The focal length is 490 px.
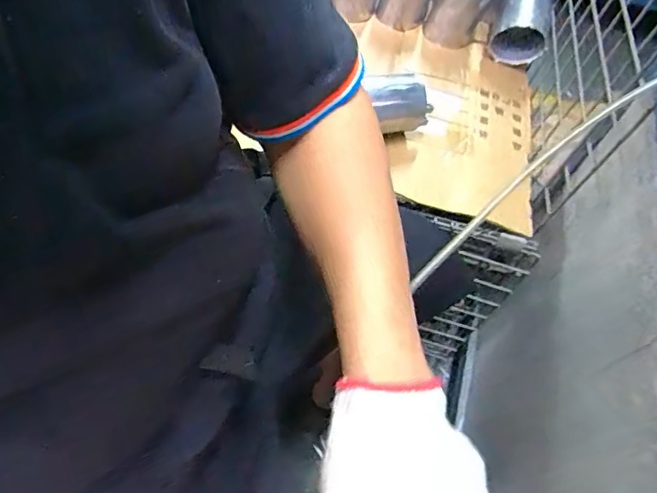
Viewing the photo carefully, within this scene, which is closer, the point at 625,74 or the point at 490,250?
the point at 625,74

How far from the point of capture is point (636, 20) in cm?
67.2

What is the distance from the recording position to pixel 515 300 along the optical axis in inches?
35.68

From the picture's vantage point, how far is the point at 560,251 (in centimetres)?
84.9

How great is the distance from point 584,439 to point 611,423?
0.053 metres

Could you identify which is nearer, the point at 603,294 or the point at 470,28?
the point at 603,294

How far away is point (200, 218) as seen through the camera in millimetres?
306

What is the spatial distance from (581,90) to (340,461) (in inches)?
27.00

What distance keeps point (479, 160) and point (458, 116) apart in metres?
0.087

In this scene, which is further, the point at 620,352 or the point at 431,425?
the point at 620,352

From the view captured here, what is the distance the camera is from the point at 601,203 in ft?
2.487

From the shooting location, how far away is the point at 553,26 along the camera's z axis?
92.8 centimetres

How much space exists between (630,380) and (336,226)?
0.372m

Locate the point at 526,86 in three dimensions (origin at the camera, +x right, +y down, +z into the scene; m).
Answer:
(0.344, -0.290, 0.957)

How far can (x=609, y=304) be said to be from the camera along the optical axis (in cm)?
63.6

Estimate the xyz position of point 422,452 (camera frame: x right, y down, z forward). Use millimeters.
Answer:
(53, 124, 309)

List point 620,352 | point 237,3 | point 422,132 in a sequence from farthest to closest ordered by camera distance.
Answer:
1. point 422,132
2. point 620,352
3. point 237,3

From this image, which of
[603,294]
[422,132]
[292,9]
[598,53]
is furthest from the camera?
[422,132]

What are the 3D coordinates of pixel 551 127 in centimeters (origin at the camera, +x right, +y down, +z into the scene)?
(34.0, -18.9, 84.3)

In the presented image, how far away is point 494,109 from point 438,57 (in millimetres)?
151

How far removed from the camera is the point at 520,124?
0.901m

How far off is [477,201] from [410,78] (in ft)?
0.723

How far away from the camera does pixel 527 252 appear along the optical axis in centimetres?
79.7
